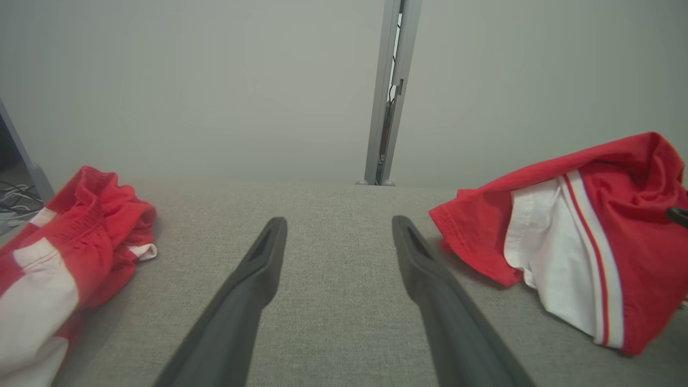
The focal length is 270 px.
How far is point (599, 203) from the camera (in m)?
0.22
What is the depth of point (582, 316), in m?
0.20
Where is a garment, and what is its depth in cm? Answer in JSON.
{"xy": [565, 219], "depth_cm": 22.7}
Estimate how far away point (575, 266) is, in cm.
21.3
